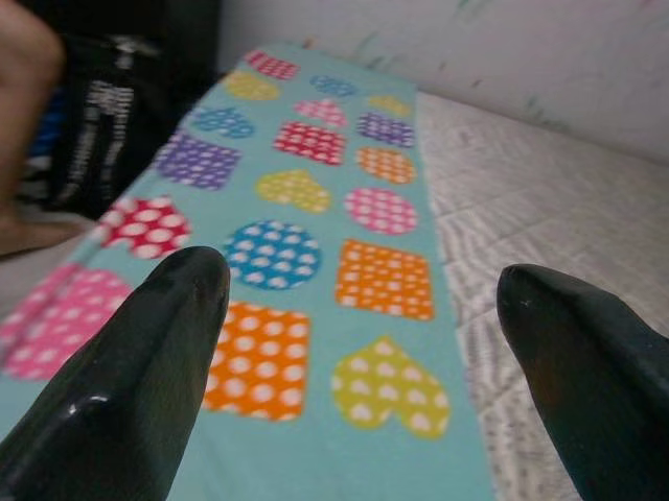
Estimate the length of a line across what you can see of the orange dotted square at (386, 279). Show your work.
True size ≈ 13.3 cm
Endpoints: (338, 270), (430, 289)
Size in pixels = √((430 - 338)² + (289 - 270)²) = 94 px
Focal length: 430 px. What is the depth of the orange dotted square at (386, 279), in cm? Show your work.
Depth = focal length · true size / size in pixels = 430 · 13.3 / 94 = 60.8 cm
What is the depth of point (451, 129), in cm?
109.3
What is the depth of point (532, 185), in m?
0.961
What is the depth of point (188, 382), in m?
0.077
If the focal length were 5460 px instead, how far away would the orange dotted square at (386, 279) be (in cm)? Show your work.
Depth = focal length · true size / size in pixels = 5460 · 13.3 / 94 = 772.5 cm
